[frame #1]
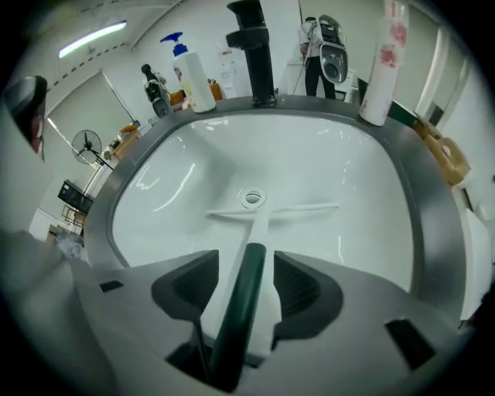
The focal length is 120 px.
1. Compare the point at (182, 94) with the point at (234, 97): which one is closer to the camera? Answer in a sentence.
Between the point at (182, 94) and the point at (234, 97), the one more in the foreground is the point at (234, 97).
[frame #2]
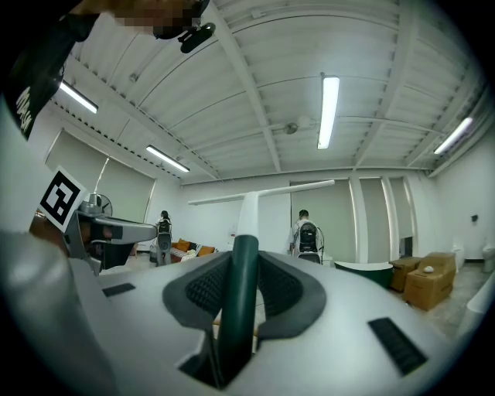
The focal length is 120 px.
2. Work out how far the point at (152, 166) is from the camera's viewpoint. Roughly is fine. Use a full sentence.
The distance from the camera to the point at (152, 166) comes out to 11 ft.
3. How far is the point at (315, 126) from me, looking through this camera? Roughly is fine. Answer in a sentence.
From the viewpoint of this photo, the point at (315, 126) is 5 ft away.
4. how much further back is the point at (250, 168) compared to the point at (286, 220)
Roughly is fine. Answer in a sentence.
Depth-wise, the point at (250, 168) exceeds the point at (286, 220) by 2 ft.
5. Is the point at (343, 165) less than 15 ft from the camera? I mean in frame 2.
yes
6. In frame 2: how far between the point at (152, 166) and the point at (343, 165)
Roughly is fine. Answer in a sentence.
The real-world distance between the point at (152, 166) and the point at (343, 165) is approximately 18 ft.
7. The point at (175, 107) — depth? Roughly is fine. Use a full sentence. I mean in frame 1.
The distance from the camera to the point at (175, 107) comes out to 7 ft.
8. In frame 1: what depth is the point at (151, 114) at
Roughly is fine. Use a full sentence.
The distance from the camera to the point at (151, 114) comes out to 7 ft.
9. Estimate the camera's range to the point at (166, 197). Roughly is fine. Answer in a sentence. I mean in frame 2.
Measured from the camera, the point at (166, 197) is 12 ft away.
